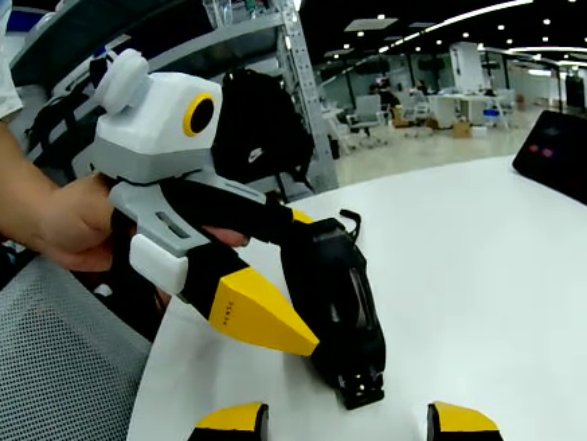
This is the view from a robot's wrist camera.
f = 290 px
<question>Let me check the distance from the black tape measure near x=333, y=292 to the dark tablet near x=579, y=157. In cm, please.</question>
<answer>44 centimeters</answer>
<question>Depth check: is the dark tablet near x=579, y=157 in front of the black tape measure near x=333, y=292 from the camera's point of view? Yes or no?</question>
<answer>No</answer>
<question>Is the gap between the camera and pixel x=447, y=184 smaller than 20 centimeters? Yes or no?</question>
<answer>No</answer>
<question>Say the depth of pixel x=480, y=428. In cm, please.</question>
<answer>6 centimeters</answer>
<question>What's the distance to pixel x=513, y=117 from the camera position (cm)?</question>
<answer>331 centimeters</answer>
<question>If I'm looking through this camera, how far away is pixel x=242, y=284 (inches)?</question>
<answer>4 inches</answer>
